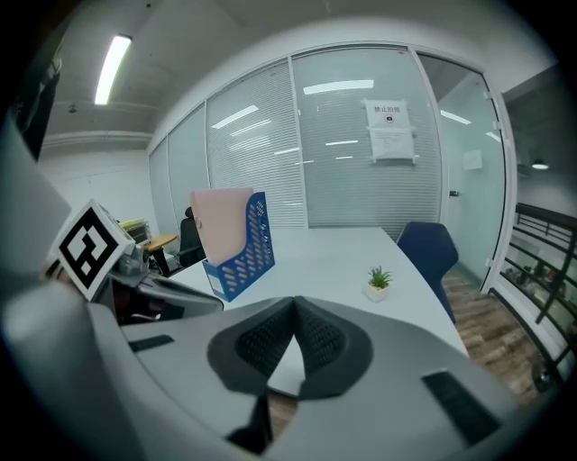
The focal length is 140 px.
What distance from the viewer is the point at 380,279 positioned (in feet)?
1.000

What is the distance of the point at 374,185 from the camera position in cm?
87.7

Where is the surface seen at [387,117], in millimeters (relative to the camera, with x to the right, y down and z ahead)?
(673, -800, 687)

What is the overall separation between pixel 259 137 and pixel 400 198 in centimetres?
125.6

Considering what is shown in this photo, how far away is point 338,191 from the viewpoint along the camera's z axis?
977 millimetres

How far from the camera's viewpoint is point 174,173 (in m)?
1.609

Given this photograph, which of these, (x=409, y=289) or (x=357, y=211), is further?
(x=357, y=211)

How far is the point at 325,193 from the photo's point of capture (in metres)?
1.017

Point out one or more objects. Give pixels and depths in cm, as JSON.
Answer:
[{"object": "folder", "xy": [221, 221], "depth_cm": 35.8}, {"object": "holder", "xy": [245, 255], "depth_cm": 42.6}]

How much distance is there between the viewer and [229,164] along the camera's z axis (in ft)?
4.047

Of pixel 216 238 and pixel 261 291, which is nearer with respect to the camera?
pixel 216 238

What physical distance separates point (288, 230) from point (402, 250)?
32.62 inches

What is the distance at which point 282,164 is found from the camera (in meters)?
1.060

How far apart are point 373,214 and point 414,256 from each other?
0.406 m

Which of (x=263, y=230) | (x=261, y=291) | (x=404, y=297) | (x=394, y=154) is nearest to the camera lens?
(x=404, y=297)

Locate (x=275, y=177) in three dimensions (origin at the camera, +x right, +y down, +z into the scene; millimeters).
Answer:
(-146, -440, 1113)

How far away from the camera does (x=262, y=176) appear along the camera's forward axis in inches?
45.23

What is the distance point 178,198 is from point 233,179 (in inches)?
48.41
